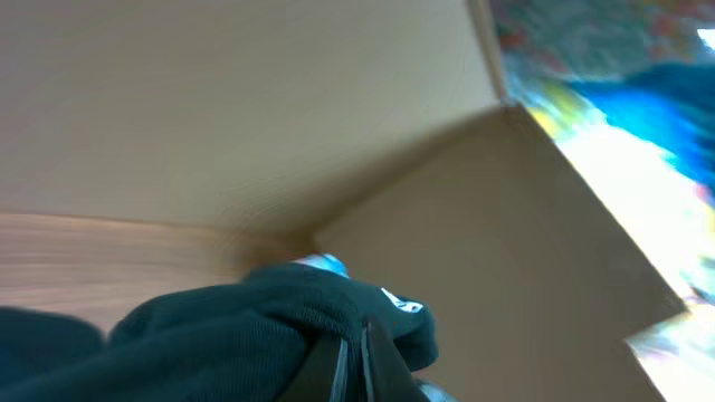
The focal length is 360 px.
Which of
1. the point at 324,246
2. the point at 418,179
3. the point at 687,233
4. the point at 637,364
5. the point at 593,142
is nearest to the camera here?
the point at 637,364

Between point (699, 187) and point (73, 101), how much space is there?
262.3cm

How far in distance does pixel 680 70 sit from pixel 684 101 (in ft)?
0.583

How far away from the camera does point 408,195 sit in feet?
3.573

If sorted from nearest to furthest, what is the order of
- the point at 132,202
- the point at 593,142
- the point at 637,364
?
the point at 132,202 → the point at 637,364 → the point at 593,142

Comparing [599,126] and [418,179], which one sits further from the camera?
[599,126]

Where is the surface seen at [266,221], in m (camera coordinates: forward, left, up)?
(0.988, 0.252, -0.054)

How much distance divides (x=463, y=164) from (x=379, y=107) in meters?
0.380

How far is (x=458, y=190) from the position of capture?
102.2 centimetres

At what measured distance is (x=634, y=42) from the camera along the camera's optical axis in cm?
216.1

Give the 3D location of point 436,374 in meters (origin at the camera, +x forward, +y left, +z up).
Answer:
(0.970, -0.208, -0.465)

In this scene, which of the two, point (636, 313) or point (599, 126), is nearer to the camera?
point (636, 313)

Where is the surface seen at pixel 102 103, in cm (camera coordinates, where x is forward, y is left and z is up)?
(48.5, 34.8, 13.4)

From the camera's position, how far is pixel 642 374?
2.528 ft

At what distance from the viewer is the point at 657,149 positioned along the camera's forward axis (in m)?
2.026

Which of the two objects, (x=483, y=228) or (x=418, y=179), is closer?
(x=483, y=228)

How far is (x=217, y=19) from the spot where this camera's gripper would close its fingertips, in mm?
482

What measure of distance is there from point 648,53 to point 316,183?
7.571 feet

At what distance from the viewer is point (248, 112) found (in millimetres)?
613

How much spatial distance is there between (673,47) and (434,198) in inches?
80.88

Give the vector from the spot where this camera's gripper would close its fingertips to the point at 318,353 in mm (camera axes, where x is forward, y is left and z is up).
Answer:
(-25, 7, 4)

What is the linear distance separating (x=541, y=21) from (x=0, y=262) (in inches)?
115.92

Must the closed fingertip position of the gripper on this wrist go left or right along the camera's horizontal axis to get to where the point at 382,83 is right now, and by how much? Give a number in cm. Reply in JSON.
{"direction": "right", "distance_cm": 4.6}

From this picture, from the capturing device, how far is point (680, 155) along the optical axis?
196.5 centimetres

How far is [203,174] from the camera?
0.702 meters

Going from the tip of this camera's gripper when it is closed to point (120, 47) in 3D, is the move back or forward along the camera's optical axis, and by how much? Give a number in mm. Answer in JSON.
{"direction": "forward", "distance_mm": 340}

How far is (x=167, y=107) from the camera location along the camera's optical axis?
1.758ft
